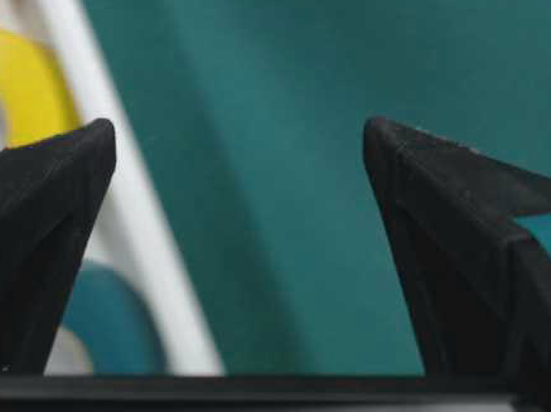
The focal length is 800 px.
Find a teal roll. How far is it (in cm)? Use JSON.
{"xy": [107, 324], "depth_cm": 24.4}
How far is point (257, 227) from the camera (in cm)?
24.9
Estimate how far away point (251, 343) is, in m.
0.25
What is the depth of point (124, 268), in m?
0.26
